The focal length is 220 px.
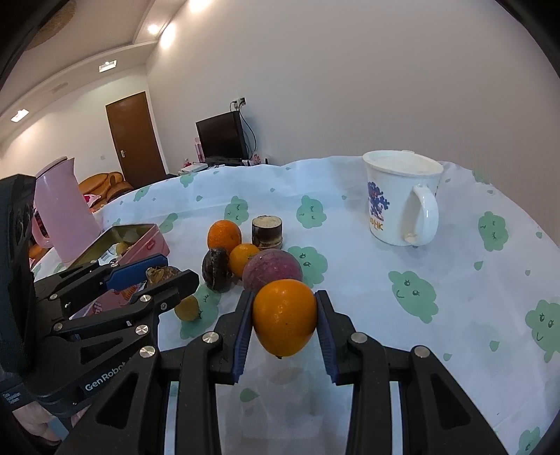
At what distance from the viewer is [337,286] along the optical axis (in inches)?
7.79

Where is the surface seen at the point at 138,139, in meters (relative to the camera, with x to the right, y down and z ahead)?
(-2.849, -2.005, 3.152)

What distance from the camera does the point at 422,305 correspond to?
0.159 m

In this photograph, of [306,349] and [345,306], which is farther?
[345,306]

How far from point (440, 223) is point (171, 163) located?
4205 mm

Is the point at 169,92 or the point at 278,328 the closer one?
the point at 278,328

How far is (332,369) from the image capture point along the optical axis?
0.068 meters

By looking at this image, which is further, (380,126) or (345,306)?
(380,126)

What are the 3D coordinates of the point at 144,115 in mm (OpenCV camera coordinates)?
(-2747, -2485, 3030)

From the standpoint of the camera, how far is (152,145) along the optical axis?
3429 mm

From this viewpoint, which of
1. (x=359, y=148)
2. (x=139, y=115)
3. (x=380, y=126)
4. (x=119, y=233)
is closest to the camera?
(x=119, y=233)

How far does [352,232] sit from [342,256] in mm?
49

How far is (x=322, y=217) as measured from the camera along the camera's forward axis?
0.307 m

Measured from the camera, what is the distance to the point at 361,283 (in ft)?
0.642

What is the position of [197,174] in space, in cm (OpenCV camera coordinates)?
(-16.8, -13.0, 38.4)

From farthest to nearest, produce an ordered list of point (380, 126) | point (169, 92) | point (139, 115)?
point (139, 115) → point (169, 92) → point (380, 126)

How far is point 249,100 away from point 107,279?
1826 millimetres

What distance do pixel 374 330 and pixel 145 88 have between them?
16.316 ft

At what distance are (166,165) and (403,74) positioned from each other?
4.329m

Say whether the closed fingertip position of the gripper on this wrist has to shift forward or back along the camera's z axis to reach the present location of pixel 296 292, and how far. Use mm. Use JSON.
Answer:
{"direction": "back", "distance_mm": 25}

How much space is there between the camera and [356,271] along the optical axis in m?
0.211

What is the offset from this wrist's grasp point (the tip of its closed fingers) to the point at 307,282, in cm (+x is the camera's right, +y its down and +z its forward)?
(2.3, 0.4, 7.8)

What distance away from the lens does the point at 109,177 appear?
275.4cm

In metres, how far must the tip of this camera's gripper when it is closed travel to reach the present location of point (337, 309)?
0.070

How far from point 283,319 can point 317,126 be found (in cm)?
140.3

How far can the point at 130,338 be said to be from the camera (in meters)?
0.073

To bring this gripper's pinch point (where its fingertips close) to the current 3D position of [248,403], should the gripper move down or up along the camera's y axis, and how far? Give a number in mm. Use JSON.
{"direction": "down", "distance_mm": 76}
